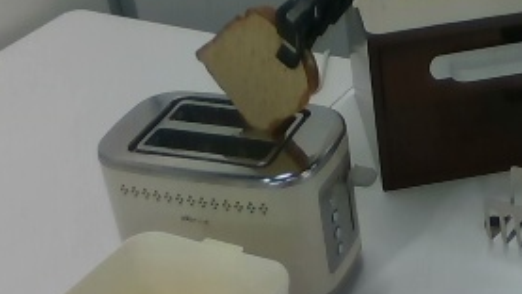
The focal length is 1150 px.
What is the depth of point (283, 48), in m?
1.085
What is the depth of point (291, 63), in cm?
109.7
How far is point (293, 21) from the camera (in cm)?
100.4
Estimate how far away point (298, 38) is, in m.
1.032
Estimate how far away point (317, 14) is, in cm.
103.4
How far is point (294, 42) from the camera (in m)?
1.040
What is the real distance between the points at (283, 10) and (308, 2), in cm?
2.3
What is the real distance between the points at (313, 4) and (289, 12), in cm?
2.3
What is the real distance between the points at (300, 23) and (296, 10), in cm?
1.3
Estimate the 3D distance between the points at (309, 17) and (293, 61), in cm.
6.0
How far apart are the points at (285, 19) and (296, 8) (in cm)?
1.4
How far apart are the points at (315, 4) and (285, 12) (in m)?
0.028
